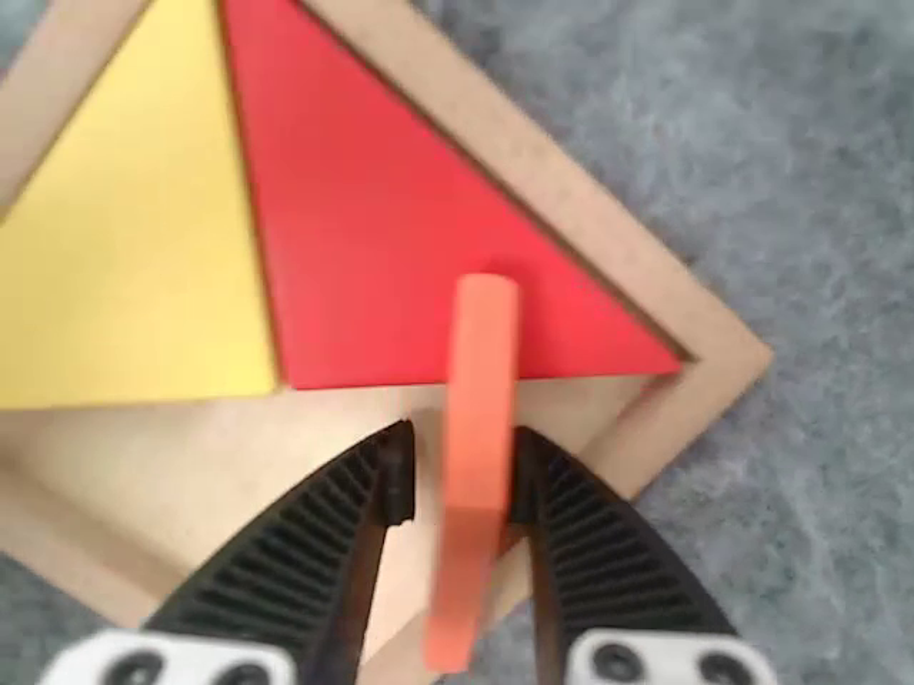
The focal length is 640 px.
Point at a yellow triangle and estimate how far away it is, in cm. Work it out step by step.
Pixel: (132, 291)
Opposite edges: (117, 53), (138, 400)
Span in the image = √((138 − 117)² + (400 − 53)²) = 348 px
Physical span ≈ 5.4 cm
Distance from the camera = focal length × physical span / span in the image = 640 × 5.4 / 348 = 9.9 cm
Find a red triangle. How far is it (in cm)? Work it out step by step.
Pixel: (376, 214)
Opposite edges: (281, 363), (470, 164)
Span in the image = √((470 − 281)² + (363 − 164)²) = 274 px
Physical span ≈ 4.5 cm
Distance from the camera = focal length × physical span / span in the image = 640 × 4.5 / 274 = 10.5 cm
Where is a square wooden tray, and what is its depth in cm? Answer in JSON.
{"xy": [119, 498], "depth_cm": 12.2}
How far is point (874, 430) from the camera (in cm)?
12.4
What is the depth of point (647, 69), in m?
0.105
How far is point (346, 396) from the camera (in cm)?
11.8
